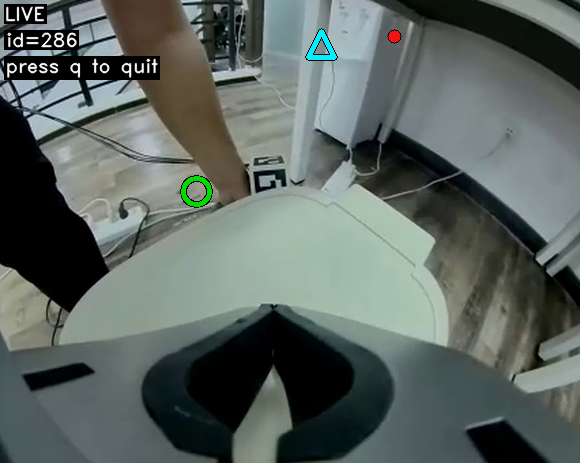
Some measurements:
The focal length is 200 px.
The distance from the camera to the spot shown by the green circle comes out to 0.748 metres.
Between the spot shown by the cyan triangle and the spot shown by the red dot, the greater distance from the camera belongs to the spot shown by the red dot.
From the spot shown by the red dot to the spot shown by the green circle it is 1.106 metres.
